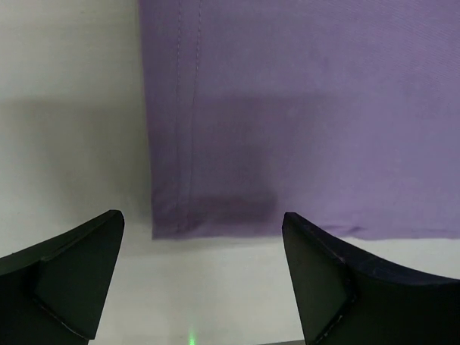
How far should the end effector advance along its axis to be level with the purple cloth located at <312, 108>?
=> 2.5 centimeters
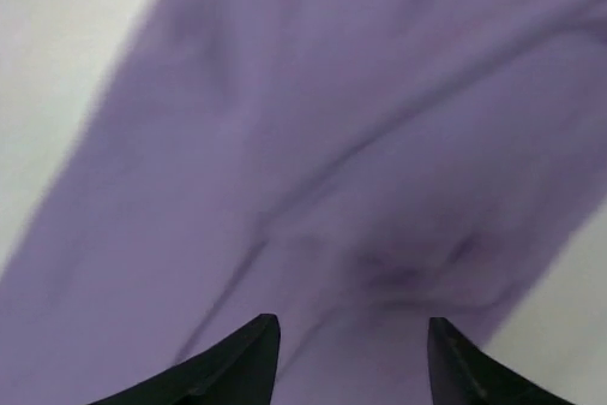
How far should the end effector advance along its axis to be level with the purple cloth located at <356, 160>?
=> 10.8 centimeters
